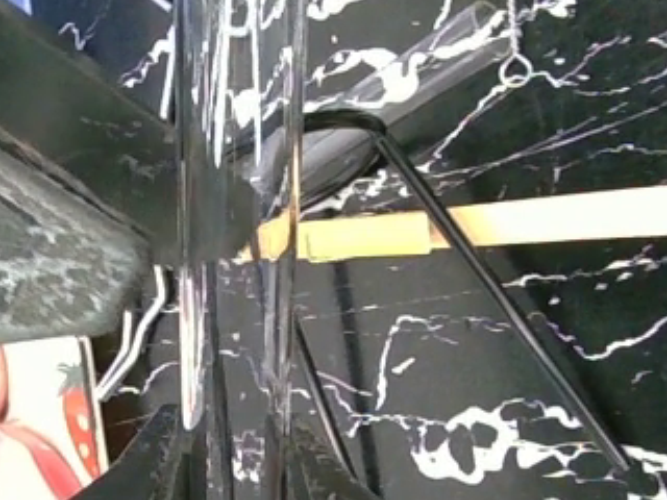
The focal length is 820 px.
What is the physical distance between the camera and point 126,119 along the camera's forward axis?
0.514 ft

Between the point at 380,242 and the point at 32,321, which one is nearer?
the point at 32,321

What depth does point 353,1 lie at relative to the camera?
0.29 metres

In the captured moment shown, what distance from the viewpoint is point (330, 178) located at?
303mm

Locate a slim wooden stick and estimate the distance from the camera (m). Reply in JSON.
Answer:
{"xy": [563, 215], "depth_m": 0.236}

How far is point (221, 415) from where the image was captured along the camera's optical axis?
10.5 cm

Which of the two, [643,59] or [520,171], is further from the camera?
[520,171]

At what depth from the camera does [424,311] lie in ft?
0.93

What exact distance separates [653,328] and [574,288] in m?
0.03

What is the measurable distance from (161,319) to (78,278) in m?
0.30

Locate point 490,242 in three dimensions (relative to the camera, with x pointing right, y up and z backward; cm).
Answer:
(4.7, 0.2, -25.3)

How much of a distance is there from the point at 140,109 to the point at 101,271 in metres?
0.07

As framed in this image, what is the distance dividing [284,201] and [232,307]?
0.01 meters

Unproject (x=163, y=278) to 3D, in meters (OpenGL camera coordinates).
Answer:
(-0.080, -0.013, -0.378)

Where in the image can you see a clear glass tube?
[238,136]

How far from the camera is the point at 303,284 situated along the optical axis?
1.050 feet

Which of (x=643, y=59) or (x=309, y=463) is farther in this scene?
(x=643, y=59)

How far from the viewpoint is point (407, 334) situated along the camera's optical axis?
0.29 metres

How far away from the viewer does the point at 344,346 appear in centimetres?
30.8
